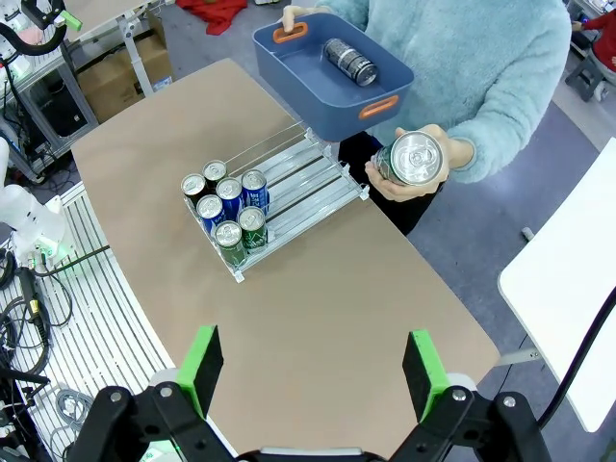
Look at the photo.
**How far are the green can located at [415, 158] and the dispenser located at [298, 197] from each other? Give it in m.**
0.426 m

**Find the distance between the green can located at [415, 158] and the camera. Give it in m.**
0.434 m

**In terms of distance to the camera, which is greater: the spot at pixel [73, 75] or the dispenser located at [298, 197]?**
The spot at pixel [73, 75]

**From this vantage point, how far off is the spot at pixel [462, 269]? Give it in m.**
1.771 m

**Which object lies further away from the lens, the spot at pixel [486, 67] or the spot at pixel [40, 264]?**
The spot at pixel [40, 264]

